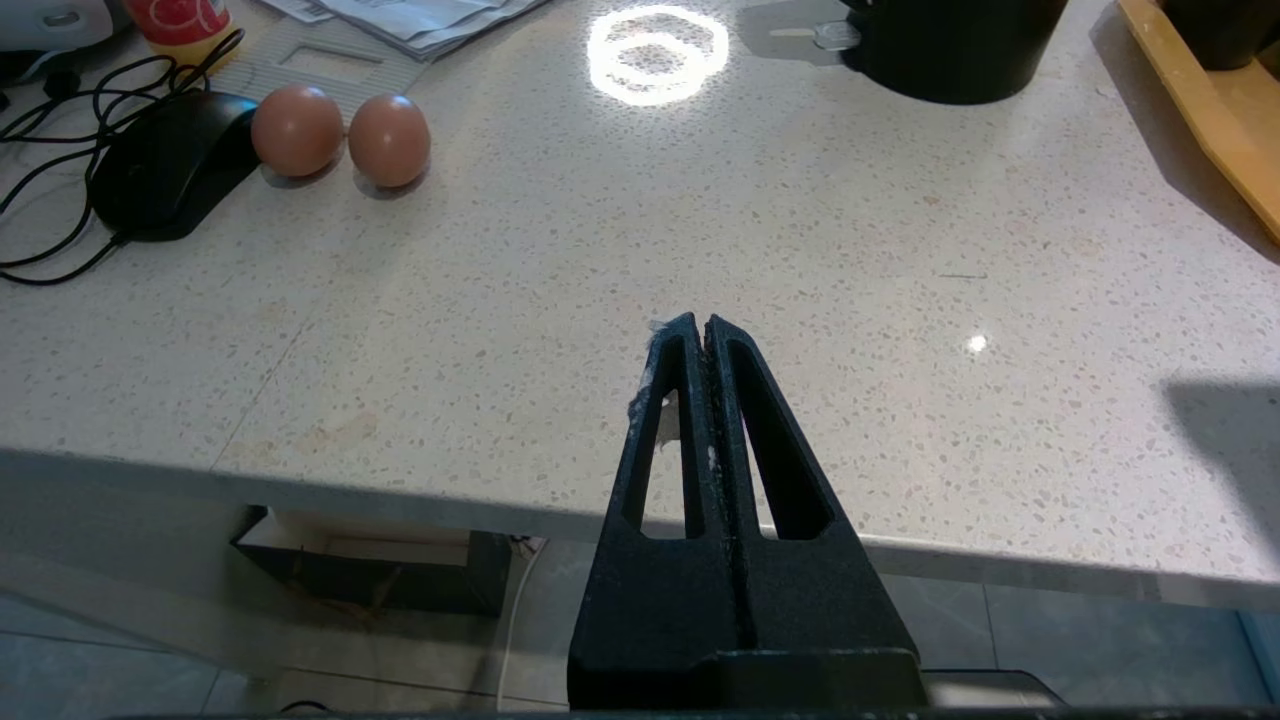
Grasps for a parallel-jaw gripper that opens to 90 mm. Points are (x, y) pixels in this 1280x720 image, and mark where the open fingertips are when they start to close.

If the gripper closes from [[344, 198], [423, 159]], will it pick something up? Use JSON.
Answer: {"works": false, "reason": "finger_hits_object"}

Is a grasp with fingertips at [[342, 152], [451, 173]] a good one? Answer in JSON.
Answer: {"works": true}

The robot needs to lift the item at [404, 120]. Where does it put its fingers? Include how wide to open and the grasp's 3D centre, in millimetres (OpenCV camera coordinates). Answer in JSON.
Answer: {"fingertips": [[337, 199], [448, 123]], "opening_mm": 87, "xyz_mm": [-146, -123, 383]}

